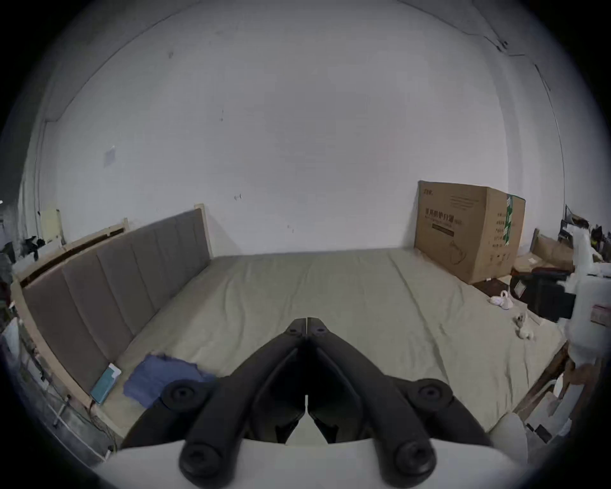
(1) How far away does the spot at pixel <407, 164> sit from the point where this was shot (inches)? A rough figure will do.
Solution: around 41 in
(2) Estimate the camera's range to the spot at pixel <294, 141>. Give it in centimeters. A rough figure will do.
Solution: around 99 cm
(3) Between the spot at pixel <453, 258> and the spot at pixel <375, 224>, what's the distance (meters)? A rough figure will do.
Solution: around 0.56 m
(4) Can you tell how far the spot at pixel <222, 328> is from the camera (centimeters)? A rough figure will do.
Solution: around 53 cm
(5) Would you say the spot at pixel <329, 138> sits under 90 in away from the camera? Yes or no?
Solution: yes
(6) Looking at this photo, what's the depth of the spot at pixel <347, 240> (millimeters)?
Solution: around 1200 mm
